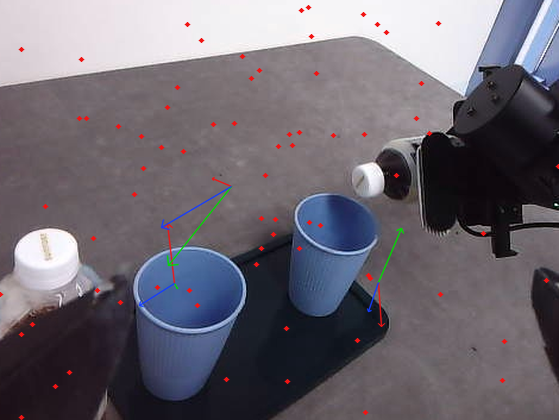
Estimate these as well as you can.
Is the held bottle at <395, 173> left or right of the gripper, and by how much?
Right: 2.1 inches

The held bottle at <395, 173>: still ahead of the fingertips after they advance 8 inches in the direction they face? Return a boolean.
True

